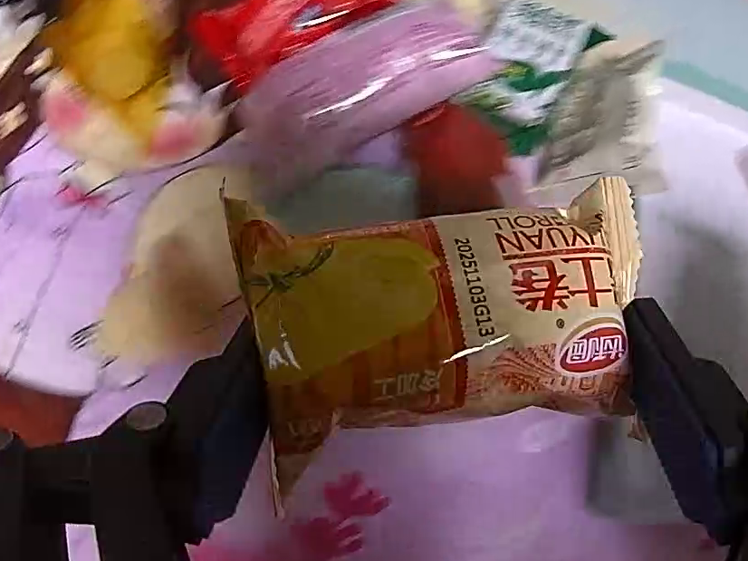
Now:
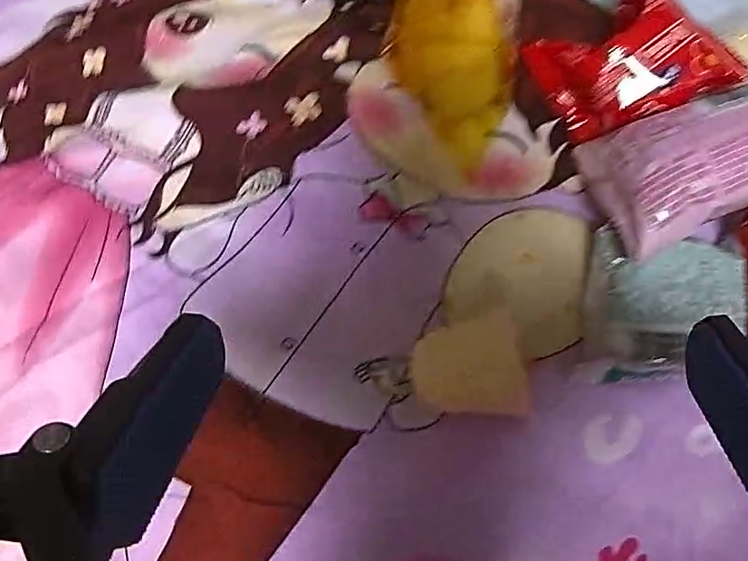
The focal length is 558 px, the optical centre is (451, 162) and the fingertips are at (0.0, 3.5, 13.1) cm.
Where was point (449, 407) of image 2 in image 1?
[138, 358]
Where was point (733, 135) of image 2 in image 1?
[357, 56]
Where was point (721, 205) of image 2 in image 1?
[353, 126]
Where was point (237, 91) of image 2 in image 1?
out of view
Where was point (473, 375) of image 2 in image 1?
[149, 326]
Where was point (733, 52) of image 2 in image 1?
out of view
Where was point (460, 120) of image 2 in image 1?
[130, 100]
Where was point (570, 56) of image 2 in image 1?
[227, 18]
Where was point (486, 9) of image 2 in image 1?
out of view
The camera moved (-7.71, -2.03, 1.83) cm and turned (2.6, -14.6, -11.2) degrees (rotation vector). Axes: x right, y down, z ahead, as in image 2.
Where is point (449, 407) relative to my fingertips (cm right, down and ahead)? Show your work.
In image 1: (138, 358)
Lens distortion: too large to triangulate
Estimated depth ≈ 16.9 cm
Right of the camera ≈ -0.1 cm
Down from the camera ≈ 7.9 cm
From the fingertips = (right, down, depth) - fingertips = (-0.1, 7.9, 16.9) - (0.0, 3.5, 13.1) = (-0.1, 4.4, 3.8) cm
Between the fingers? no
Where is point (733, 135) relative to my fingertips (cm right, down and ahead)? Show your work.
In image 1: (357, 56)
Lens distortion: too large to triangulate
Estimated depth ≈ 18.2 cm
Right of the camera ≈ 10.1 cm
Down from the camera ≈ -1.0 cm
From the fingertips = (right, down, depth) - fingertips = (10.1, -1.0, 18.2) - (0.0, 3.5, 13.1) = (10.1, -4.5, 5.1) cm
Between the fingers? no
